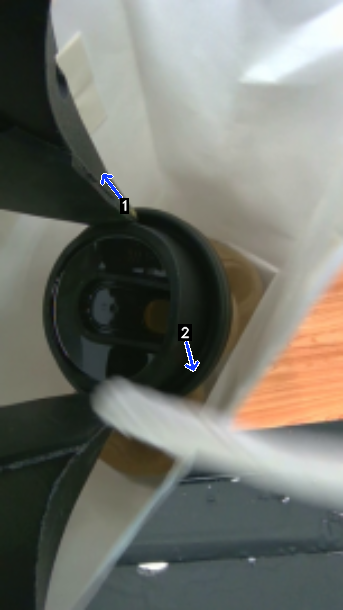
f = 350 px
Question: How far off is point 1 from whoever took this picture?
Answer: 10.7 cm

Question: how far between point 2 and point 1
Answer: 7.8 cm

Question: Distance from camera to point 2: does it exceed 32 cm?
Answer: nope

